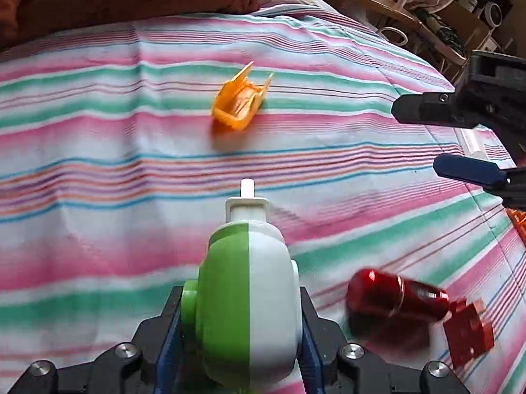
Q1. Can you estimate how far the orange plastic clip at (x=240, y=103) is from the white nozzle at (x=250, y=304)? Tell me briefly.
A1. My estimate is 16.0 centimetres.

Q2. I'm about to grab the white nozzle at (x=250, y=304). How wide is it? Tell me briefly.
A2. About 4.3 centimetres.

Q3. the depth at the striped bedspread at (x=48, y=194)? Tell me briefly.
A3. Around 13.7 centimetres.

